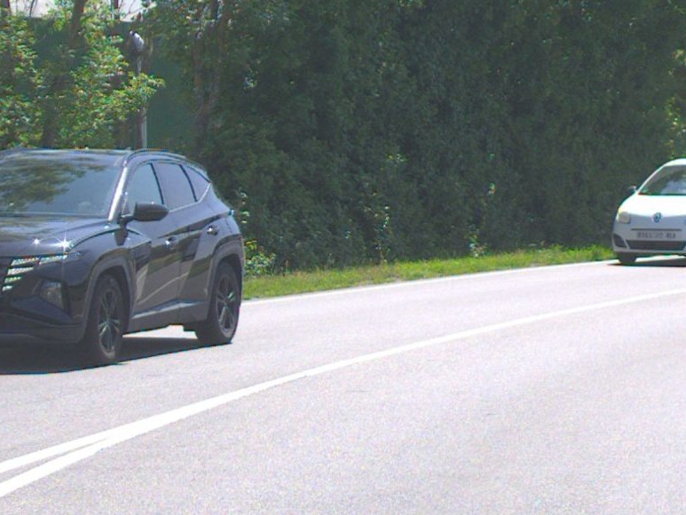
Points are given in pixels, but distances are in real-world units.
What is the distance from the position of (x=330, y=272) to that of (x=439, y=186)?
728 cm

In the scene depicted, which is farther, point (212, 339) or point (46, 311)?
point (212, 339)

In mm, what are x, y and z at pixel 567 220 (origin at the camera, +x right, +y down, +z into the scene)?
(3429, -565, 46532)

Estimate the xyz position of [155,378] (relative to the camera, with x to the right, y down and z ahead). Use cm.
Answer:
(-129, 84, 2104)

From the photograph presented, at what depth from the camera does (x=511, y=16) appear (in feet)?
149

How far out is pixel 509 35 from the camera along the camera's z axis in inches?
1779

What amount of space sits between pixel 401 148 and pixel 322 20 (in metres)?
2.54

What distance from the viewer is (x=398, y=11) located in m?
42.0

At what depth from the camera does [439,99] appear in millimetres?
43288

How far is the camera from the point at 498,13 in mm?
45295

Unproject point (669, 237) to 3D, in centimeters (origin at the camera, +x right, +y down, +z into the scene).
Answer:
(455, -27, 4238)

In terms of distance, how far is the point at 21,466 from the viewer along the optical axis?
15.1 metres

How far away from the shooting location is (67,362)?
884 inches

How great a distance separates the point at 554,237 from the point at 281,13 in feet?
25.8

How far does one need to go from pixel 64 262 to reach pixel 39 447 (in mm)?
6097

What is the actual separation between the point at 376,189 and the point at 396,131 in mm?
1512

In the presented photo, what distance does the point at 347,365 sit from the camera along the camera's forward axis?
73.3ft

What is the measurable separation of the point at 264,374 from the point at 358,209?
1908 cm

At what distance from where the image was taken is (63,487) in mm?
14319
